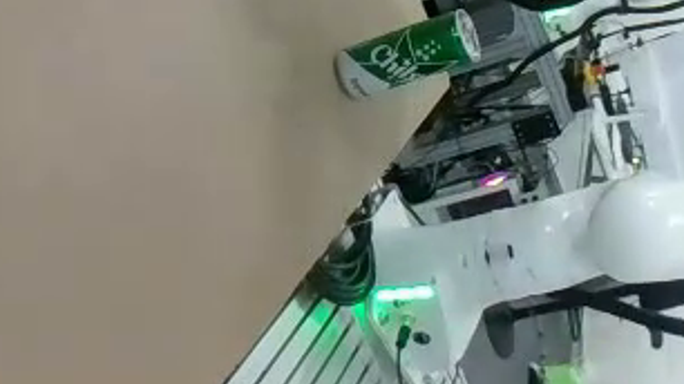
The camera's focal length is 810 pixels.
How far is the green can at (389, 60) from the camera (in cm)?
79.3
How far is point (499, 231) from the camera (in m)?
0.923
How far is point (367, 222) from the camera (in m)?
0.995
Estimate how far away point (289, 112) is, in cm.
68.4
